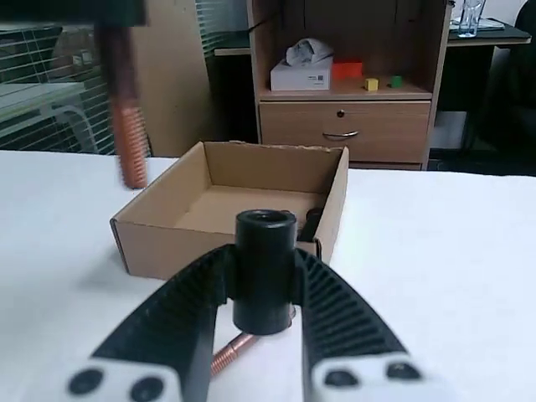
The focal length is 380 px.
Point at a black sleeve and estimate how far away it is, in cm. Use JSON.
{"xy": [265, 268], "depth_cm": 12.1}
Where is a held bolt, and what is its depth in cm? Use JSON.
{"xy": [126, 116], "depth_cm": 12.1}
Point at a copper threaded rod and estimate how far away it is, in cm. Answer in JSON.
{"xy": [234, 352], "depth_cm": 22.0}
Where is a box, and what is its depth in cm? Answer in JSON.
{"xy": [167, 231], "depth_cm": 26.3}
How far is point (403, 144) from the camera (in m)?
1.215
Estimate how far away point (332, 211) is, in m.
0.286
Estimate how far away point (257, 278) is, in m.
0.122
